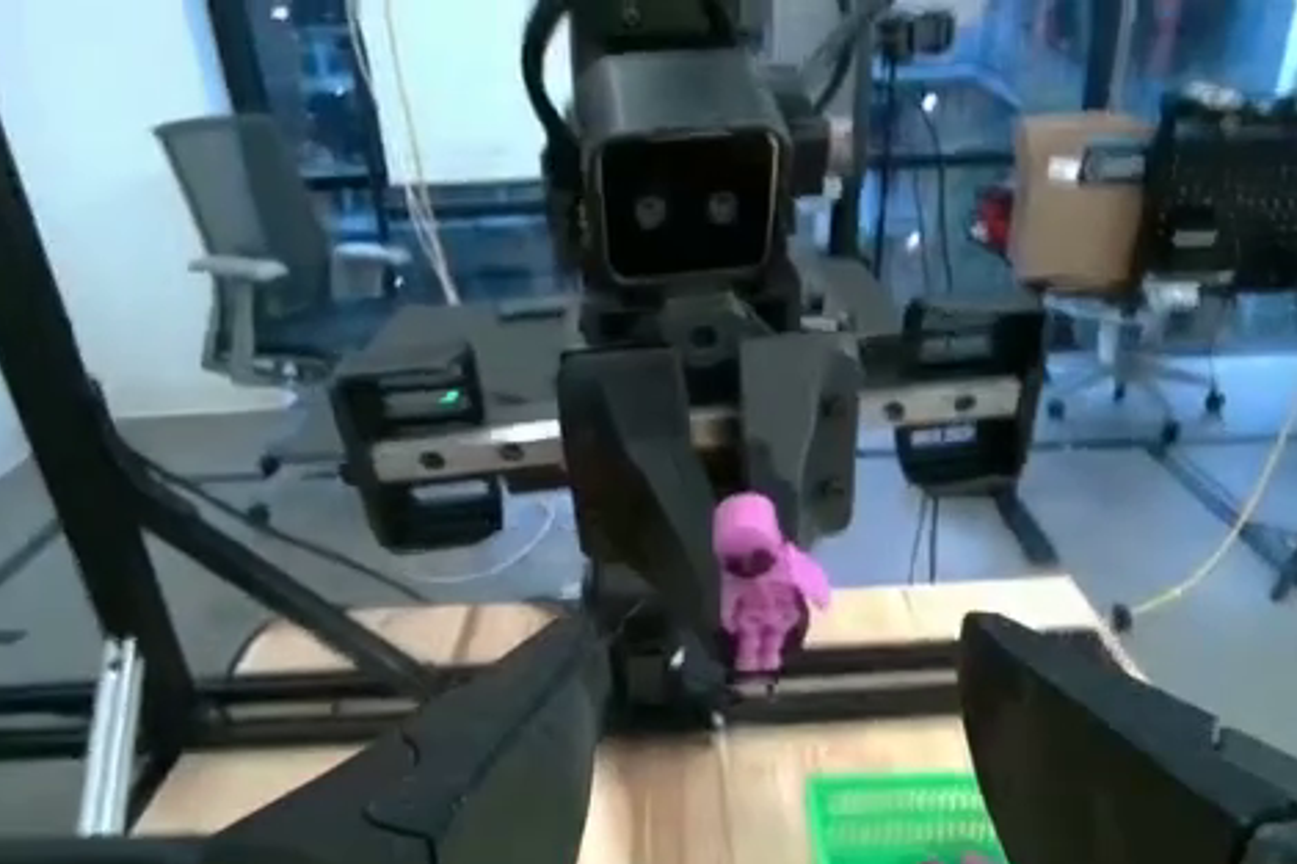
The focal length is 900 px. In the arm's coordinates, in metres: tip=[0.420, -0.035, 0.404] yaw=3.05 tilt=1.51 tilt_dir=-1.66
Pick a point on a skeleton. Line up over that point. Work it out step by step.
Skeleton: pixel (754, 583)
Where the gripper would land: below the picture
Gap right in the picture ≈ -0.002 m
Gap up in the picture ≈ 0.061 m
Picture right, in the arm's axes = (cos(yaw), sin(yaw)) = (cos(3.05), sin(3.05)) = (-0.996, 0.091)
Picture up, in the arm's axes = (-sin(yaw), cos(yaw)) = (-0.091, -0.996)
Move = gap right × picture right + gap up × picture up = -0.002 × (-0.996, 0.091) + 0.061 × (-0.091, -0.996) = (-0.004, -0.061) m
Goal = tip + move = (0.420, -0.035) + (-0.004, -0.061) = (0.416, -0.096) m
Length of the move = √((-0.004)² + (-0.061)²) = 0.061 m
Lined up to begin with (within 0.02 m)? 0.061 ≥ 0.02, so no
